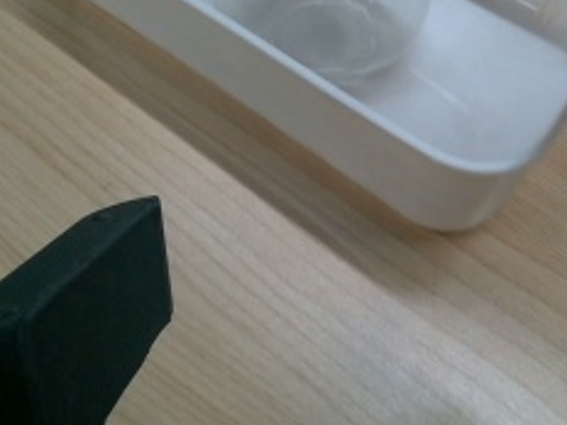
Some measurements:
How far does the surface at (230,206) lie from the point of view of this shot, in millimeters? ~185 millimeters.
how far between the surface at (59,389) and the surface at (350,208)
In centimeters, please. ~12.6 centimeters.
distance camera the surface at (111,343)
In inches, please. ~3.1 inches.
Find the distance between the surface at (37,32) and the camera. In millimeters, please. ~233 millimeters.
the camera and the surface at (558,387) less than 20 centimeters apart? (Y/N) Y.
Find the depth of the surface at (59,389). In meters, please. ~0.069 meters.
